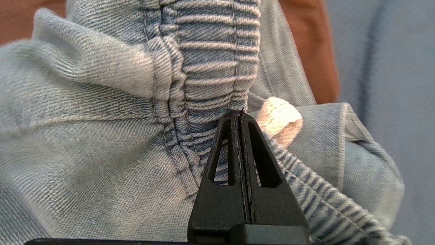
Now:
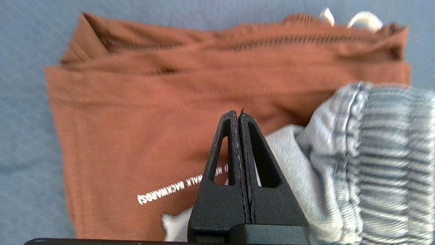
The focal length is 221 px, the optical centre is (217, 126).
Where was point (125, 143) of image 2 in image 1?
out of view
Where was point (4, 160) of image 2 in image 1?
out of view
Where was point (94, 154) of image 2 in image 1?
out of view
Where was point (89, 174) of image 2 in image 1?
out of view
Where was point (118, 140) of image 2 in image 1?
out of view
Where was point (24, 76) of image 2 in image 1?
out of view
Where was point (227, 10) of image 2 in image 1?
out of view
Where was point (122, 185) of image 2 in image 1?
out of view
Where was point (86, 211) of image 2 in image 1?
out of view
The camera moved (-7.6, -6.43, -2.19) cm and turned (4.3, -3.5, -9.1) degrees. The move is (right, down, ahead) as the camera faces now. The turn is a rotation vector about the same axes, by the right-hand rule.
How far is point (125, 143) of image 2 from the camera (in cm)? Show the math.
Match in image 1: out of view, so can't triangulate
Estimated depth ≈ 15.9 cm
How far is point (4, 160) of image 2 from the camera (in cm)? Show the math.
Match in image 1: out of view, so can't triangulate
Estimated depth ≈ 14.6 cm
